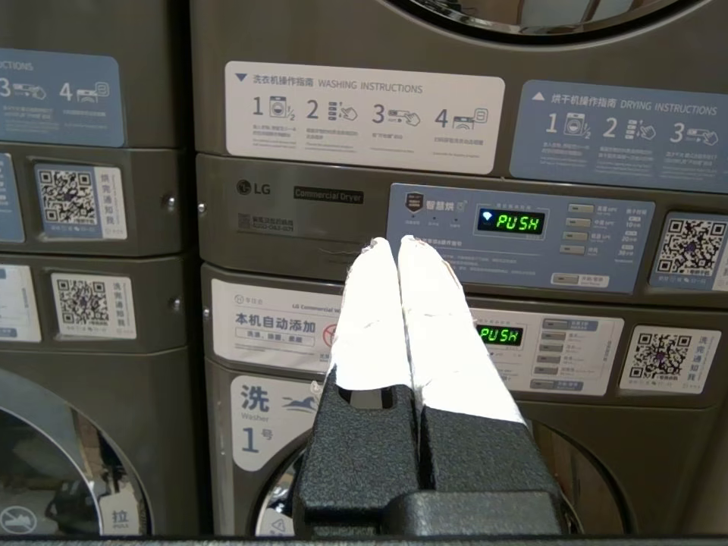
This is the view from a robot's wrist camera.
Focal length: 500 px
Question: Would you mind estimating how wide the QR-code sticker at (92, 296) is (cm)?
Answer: 9.6cm

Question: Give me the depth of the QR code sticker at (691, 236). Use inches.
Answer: 21.2in

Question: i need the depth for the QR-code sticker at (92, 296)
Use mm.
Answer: 622mm

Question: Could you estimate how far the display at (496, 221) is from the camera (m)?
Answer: 0.532m

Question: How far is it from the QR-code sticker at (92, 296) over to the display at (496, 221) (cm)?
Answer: 49.9cm

